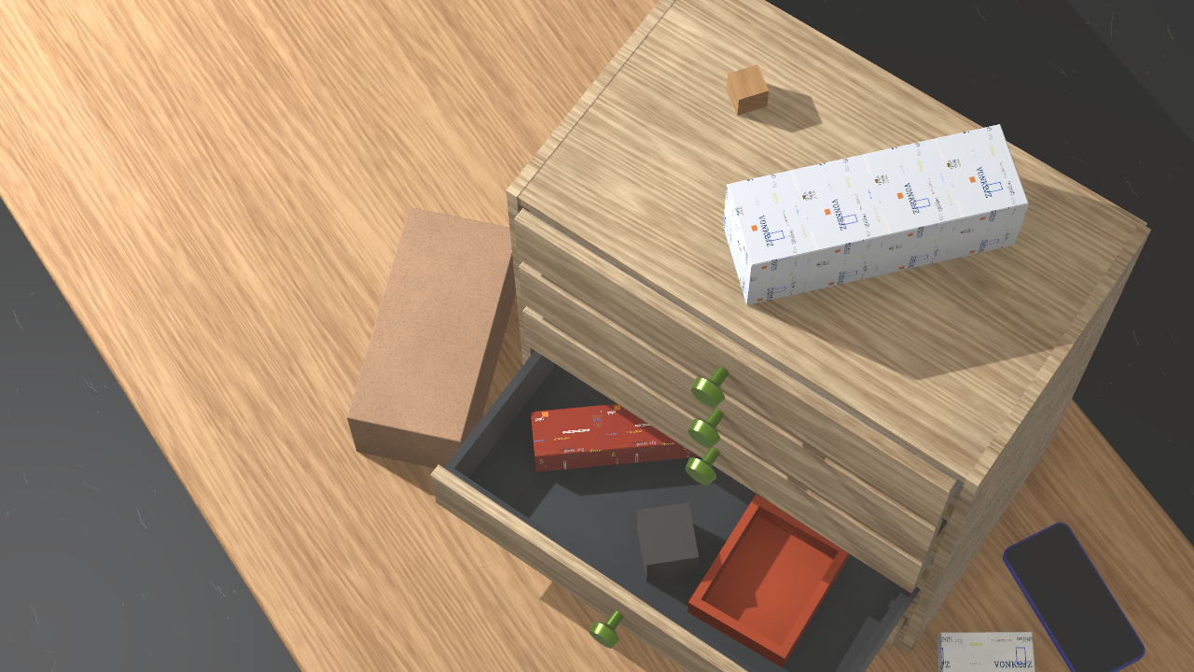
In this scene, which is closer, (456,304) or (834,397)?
(834,397)

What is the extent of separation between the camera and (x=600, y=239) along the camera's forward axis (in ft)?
5.823

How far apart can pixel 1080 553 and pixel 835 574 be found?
274mm

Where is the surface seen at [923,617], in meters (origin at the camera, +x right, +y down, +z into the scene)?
(0.283, 0.244, 1.989)

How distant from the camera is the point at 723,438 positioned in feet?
6.250

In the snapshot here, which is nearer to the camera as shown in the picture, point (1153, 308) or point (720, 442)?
point (720, 442)

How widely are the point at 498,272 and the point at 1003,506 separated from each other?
516 millimetres

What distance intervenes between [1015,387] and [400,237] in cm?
68.9

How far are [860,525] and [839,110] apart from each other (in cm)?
33.9

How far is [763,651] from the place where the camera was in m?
1.976

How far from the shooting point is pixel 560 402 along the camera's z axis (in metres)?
2.089

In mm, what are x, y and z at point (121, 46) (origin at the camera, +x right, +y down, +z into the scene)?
(-491, -299, 2364)

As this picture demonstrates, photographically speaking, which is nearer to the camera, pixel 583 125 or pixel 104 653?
pixel 583 125

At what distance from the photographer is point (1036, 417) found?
1827 mm

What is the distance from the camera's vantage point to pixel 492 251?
216.7 cm

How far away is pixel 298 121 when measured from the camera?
2325 mm

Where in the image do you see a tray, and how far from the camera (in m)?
(768, 581), 2.015 m

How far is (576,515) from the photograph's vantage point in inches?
80.49
